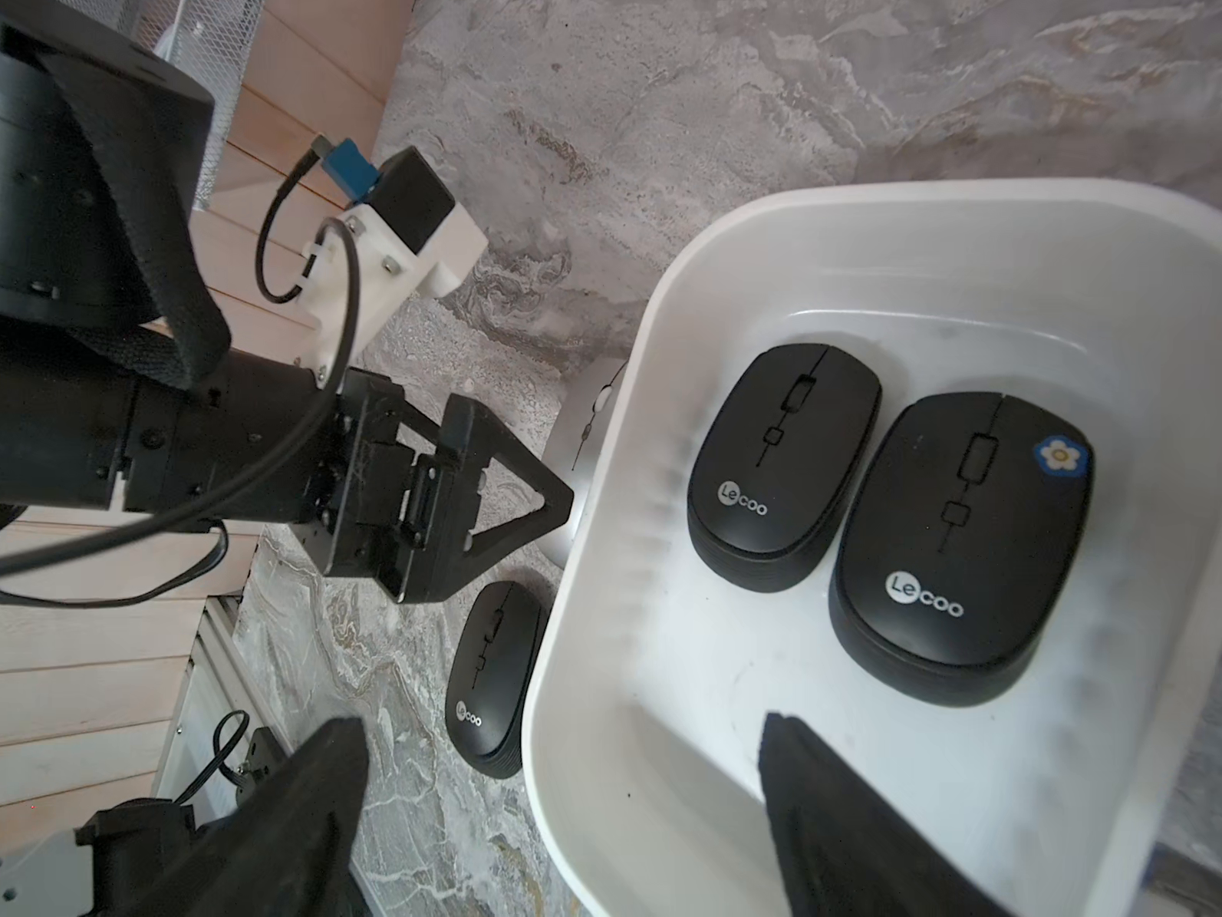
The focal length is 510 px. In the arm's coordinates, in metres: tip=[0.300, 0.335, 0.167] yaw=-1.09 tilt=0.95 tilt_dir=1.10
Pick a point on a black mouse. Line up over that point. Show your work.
Black mouse: pixel (966, 519)
Going straight down, the gripper lands at: (802, 664)
Offset right in the image ≈ 0.062 m
Offset up in the image ≈ 0.047 m
Image right, in the arm's axes = (cos(yaw), sin(yaw)) = (cos(-1.09), sin(-1.09)) = (0.462, -0.887)
Image up, in the arm's axes = (-sin(yaw), cos(yaw)) = (0.887, 0.462)
Move = offset right · image right + offset up · image up = 0.062 · (0.462, -0.887) + 0.047 · (0.887, 0.462) = (0.070, -0.033) m
Target = tip + move = (0.300, 0.335) + (0.070, -0.033) = (0.370, 0.302) m
Length of the move = √(0.070² + (-0.033)²) = 0.077 m
Already lined up (within 0.02 m)? 0.077 ≥ 0.02, so no
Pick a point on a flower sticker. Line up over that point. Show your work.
Flower sticker: pixel (1058, 451)
Going straight down, the gripper lands at: (802, 664)
Offset right in the image ≈ 0.087 m
Offset up in the image ≈ 0.064 m
Image right, in the arm's axes = (cos(yaw), sin(yaw)) = (cos(-1.09), sin(-1.09)) = (0.462, -0.887)
Image up, in the arm's axes = (-sin(yaw), cos(yaw)) = (0.887, 0.462)
Move = offset right · image right + offset up · image up = 0.087 · (0.462, -0.887) + 0.064 · (0.887, 0.462) = (0.097, -0.048) m
Target = tip + move = (0.300, 0.335) + (0.097, -0.048) = (0.397, 0.287) m
Length of the move = √(0.097² + (-0.048)²) = 0.108 m
Already lined up (within 0.02 m)? 0.108 ≥ 0.02, so no
